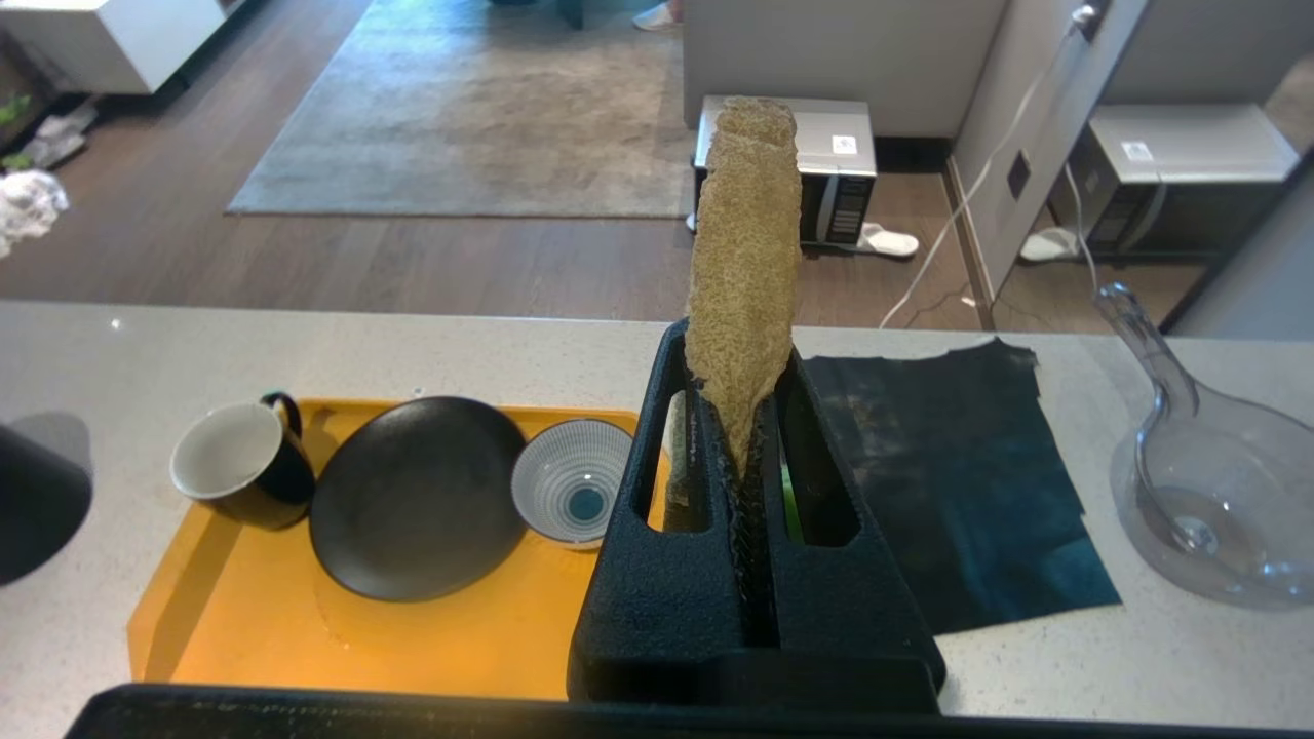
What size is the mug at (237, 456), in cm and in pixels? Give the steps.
True size ≈ 10.1 cm
Opposite edges: (226, 407), (253, 523)
Apparent size = √((253 − 226)² + (523 − 407)²) = 119 px
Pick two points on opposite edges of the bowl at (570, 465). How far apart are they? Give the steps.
True size ≈ 10.7 cm
Opposite edges: (547, 537), (586, 418)
Apparent size = √((586 − 547)² + (537 − 418)²) = 125 px
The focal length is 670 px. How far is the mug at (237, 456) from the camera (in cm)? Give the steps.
Distance from the camera = focal length × true size / apparent size = 670 × 10.1 / 119 = 56.9 cm
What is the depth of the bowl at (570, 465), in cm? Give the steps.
Distance from the camera = focal length × true size / apparent size = 670 × 10.7 / 125 = 57.4 cm
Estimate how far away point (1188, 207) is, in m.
1.851
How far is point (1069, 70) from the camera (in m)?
1.414
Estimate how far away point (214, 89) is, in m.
2.572
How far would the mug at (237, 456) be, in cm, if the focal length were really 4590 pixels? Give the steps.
Distance from the camera = focal length × true size / apparent size = 4590 × 10.1 / 119 = 389.6 cm
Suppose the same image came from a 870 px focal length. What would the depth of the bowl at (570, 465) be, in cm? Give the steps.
Distance from the camera = focal length × true size / apparent size = 870 × 10.7 / 125 = 74.5 cm
